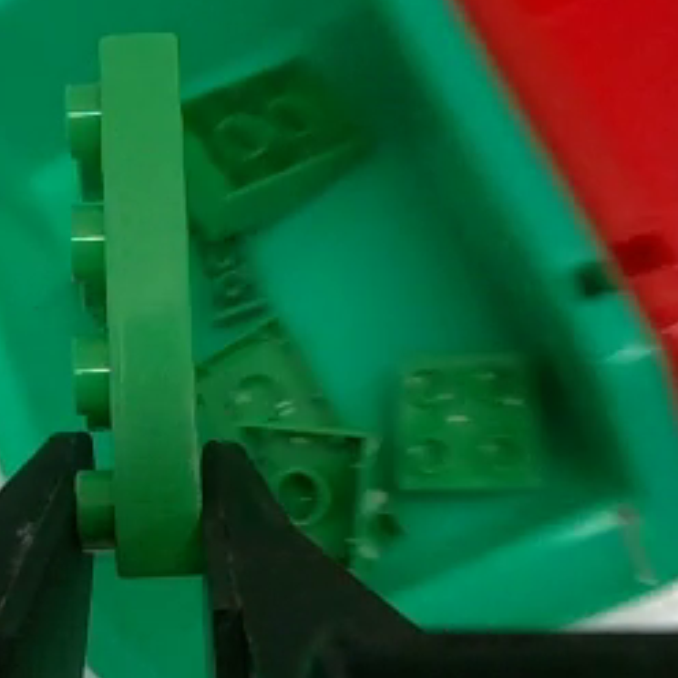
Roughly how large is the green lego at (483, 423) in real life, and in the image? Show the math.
True span ≈ 3.2 cm
Opposite edges: (395, 423), (537, 423)
Span in the image = 537 − 395 = 142 px
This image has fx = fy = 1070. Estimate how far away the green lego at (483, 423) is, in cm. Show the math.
Distance = focal length × true span ÷ span in the image = 1070 × 3.2 ÷ 142 = 24.1 cm
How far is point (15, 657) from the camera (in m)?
0.077
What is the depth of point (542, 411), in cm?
24.3
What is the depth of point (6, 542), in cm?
10.3
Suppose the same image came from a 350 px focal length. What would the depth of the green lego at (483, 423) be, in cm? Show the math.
Distance = focal length × true span ÷ span in the image = 350 × 3.2 ÷ 142 = 7.9 cm
